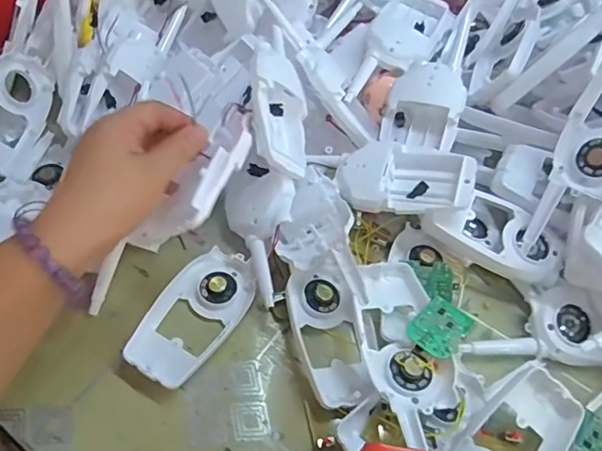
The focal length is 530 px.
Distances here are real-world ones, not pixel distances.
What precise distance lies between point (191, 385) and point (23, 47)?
0.343m

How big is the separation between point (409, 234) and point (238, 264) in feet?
0.473

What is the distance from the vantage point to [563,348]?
0.385 metres

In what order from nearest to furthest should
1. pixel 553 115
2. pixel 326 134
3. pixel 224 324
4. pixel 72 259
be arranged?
pixel 72 259
pixel 224 324
pixel 553 115
pixel 326 134

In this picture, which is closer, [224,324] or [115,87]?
[224,324]

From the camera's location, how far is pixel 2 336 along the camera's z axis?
288 mm

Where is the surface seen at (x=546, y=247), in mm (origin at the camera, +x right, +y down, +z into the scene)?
(191, 18, 416)

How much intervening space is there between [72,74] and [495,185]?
0.374m

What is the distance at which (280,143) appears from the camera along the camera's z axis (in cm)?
43.5

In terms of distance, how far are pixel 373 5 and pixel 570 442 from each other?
42.6 centimetres

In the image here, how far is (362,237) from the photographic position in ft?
1.447

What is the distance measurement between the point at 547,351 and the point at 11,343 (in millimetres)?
357

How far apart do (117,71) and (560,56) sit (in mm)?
362

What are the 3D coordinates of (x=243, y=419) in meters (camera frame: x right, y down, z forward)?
(-0.039, 0.133, 0.359)

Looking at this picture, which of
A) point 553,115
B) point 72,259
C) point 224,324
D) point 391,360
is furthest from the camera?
point 553,115

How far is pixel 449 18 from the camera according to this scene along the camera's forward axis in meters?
0.517

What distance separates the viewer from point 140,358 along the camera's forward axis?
14.28 inches

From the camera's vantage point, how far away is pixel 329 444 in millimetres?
351

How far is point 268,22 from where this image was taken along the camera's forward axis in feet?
1.557

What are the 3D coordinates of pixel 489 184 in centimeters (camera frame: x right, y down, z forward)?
(15.5, -3.4, 43.9)

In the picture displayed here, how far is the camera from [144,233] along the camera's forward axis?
1.334ft

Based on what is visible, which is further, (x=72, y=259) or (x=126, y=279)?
(x=126, y=279)

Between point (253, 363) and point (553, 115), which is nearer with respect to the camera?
point (253, 363)
